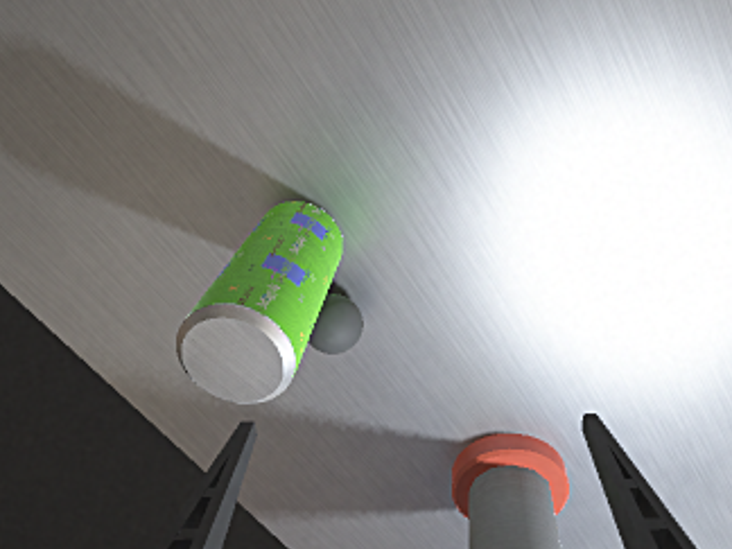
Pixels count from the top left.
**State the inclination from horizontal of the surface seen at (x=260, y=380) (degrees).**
Around 1 deg

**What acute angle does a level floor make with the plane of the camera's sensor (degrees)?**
Around 28 deg

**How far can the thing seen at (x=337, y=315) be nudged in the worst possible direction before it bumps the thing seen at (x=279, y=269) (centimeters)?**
Around 0.8 centimetres

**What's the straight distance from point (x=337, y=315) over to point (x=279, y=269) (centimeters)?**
Around 8.5 centimetres

